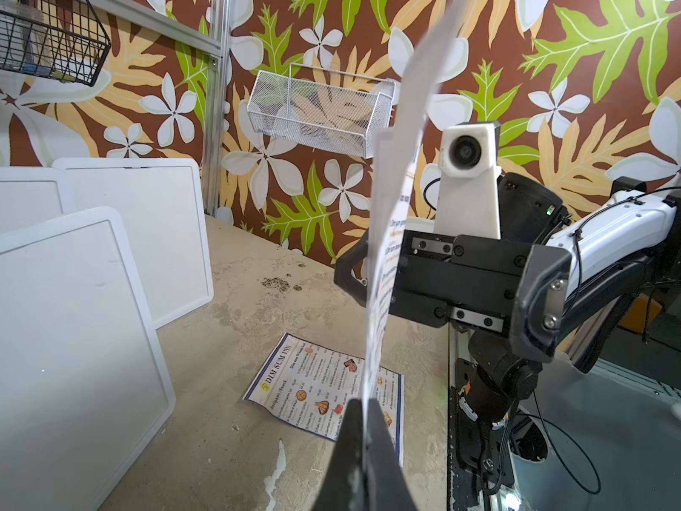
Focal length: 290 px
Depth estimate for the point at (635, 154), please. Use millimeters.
488 millimeters
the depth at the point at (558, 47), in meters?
0.485 meters
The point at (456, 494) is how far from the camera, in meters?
0.325 meters
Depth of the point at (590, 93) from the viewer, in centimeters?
48.6 centimeters
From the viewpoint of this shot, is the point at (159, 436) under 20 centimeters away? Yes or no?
no
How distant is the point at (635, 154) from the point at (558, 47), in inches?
9.3 inches
